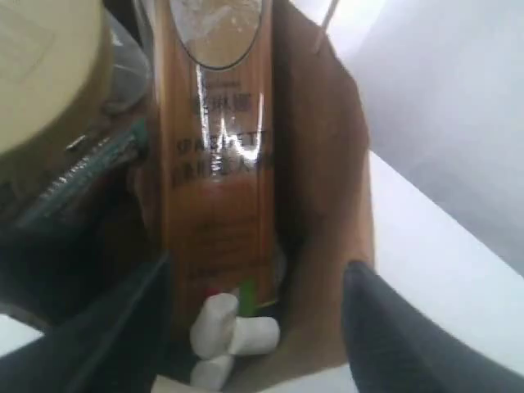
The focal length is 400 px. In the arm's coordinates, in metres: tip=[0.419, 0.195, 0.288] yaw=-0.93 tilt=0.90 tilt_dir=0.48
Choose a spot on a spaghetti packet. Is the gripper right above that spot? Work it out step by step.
Spaghetti packet: pixel (217, 164)
Spot straight below the gripper: (208, 347)
Error right in the picture ≈ -0.008 m, after correcting for the viewing angle (in raw pixels, the point is right of the landing spot)
Error up in the picture ≈ 0.090 m
Picture right, in the arm's axes = (cos(yaw), sin(yaw)) = (cos(-0.93), sin(-0.93)) = (0.598, -0.802)
Picture up, in the arm's axes = (-sin(yaw), cos(yaw)) = (0.802, 0.598)
Move = error right × picture right + error up × picture up = -0.008 × (0.598, -0.802) + 0.090 × (0.802, 0.598) = (0.067, 0.060) m
Goal = tip + move = (0.419, 0.195) + (0.067, 0.060) = (0.486, 0.255) m
Distance to move = √(0.067² + 0.060²) = 0.090 m
Lined up (within 0.02 m)? 0.090 ≥ 0.02, so no
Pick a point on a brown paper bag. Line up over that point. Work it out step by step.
Brown paper bag: pixel (323, 205)
Spot straight below the gripper: (208, 347)
Error right in the picture ≈ 0.059 m
Error up in the picture ≈ 0.076 m
Picture right, in the arm's axes = (cos(yaw), sin(yaw)) = (cos(-0.93), sin(-0.93)) = (0.598, -0.802)
Picture up, in the arm's axes = (-sin(yaw), cos(yaw)) = (0.802, 0.598)
Move = error right × picture right + error up × picture up = 0.059 × (0.598, -0.802) + 0.076 × (0.802, 0.598) = (0.096, -0.002) m
Goal = tip + move = (0.419, 0.195) + (0.096, -0.002) = (0.515, 0.193) m
Distance to move = √(0.096² + (-0.002)²) = 0.096 m
Lined up before moving (within 0.02 m)? 0.096 ≥ 0.02, so no
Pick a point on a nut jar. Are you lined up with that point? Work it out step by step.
Nut jar: pixel (41, 74)
Spot straight below the gripper: (208, 347)
Error right in the picture ≈ -0.072 m
Error up in the picture ≈ 0.059 m
Picture right, in the arm's axes = (cos(yaw), sin(yaw)) = (cos(-0.93), sin(-0.93)) = (0.598, -0.802)
Picture up, in the arm's axes = (-sin(yaw), cos(yaw)) = (0.802, 0.598)
Move = error right × picture right + error up × picture up = -0.072 × (0.598, -0.802) + 0.059 × (0.802, 0.598) = (0.004, 0.093) m
Goal = tip + move = (0.419, 0.195) + (0.004, 0.093) = (0.423, 0.288) m
Distance to move = √(0.004² + 0.093²) = 0.093 m
Lined up (within 0.02 m)? 0.093 ≥ 0.02, so no
